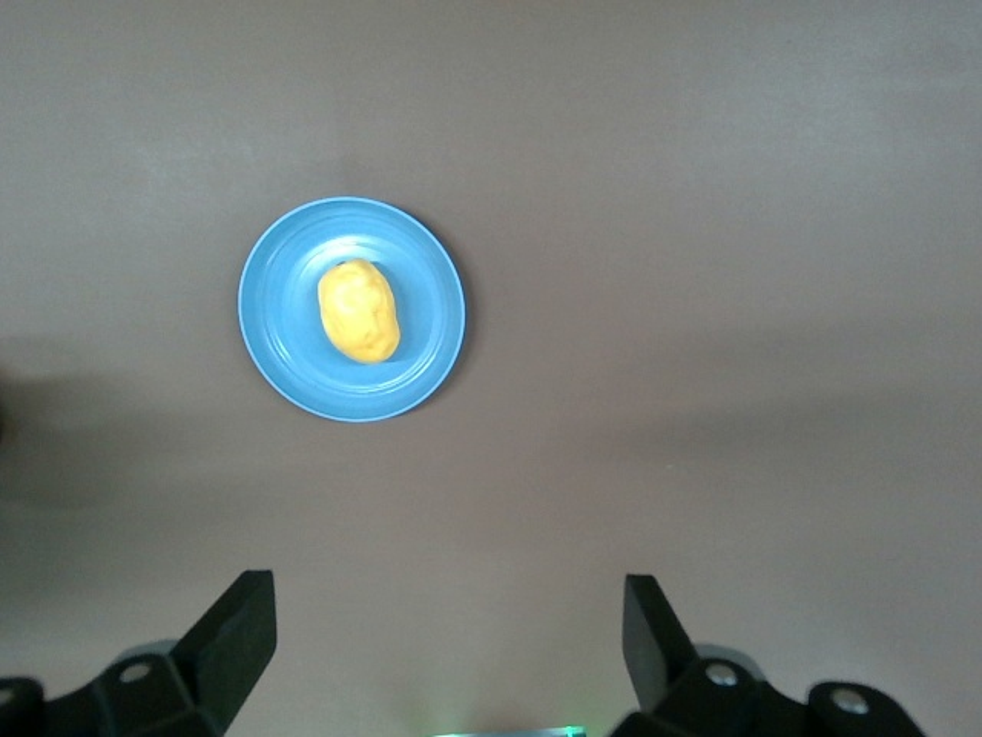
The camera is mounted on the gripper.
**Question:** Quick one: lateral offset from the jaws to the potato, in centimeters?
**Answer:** 10.0 cm left

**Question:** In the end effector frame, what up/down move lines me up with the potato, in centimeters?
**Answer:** 8.1 cm up

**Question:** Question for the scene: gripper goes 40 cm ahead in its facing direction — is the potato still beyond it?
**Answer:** Nope

